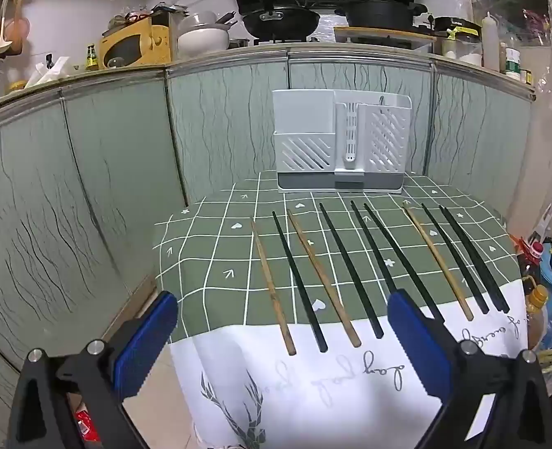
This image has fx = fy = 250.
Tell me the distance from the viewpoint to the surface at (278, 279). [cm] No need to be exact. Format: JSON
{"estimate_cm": 28}

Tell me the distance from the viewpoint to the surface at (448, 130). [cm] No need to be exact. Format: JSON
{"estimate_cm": 62}

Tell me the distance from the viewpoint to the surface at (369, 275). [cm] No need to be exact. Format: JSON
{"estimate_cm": 27}

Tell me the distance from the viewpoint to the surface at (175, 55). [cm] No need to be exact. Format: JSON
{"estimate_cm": 88}

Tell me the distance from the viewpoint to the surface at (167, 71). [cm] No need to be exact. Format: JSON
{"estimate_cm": 74}

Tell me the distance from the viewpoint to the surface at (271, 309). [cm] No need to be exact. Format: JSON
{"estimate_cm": 24}

